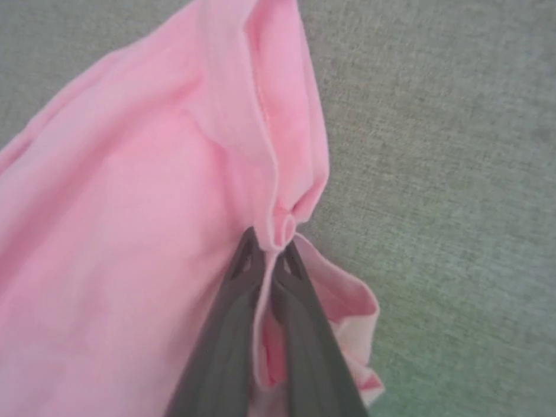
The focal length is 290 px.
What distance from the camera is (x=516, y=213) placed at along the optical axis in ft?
0.30

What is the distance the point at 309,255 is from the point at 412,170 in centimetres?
4.3

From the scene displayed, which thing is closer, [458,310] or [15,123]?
[458,310]

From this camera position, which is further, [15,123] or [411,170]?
[15,123]

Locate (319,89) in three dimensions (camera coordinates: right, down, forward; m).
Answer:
(0.014, -0.041, 0.102)

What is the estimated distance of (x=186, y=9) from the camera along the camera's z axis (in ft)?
0.36

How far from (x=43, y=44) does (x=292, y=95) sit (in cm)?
11.9

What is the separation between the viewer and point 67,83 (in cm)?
11.7

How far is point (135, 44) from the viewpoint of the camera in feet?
0.36

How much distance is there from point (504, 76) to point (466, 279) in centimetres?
6.5

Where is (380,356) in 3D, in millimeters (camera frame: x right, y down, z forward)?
(33, 49, 98)

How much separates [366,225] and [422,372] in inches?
1.97

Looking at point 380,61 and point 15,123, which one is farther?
point 15,123

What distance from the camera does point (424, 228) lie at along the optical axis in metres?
0.10

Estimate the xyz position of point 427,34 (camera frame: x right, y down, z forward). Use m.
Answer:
(0.049, -0.057, 0.098)

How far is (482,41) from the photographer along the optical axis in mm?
95

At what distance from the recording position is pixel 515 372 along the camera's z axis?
92 mm

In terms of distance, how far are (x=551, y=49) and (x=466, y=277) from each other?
0.248 feet

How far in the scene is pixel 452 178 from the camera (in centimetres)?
9.5

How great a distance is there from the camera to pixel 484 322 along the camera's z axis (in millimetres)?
93

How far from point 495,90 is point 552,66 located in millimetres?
18
